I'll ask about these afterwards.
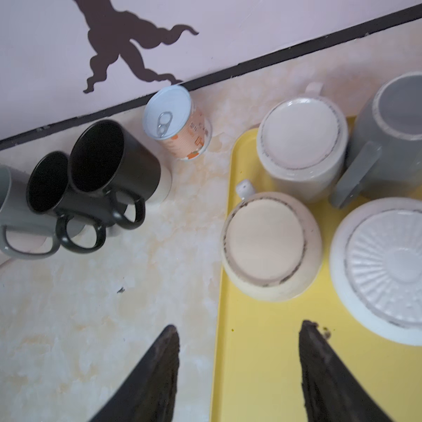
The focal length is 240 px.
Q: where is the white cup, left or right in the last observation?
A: Right
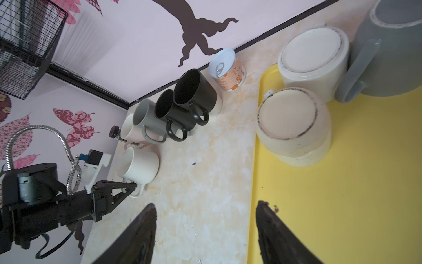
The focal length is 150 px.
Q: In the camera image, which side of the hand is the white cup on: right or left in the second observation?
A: Left
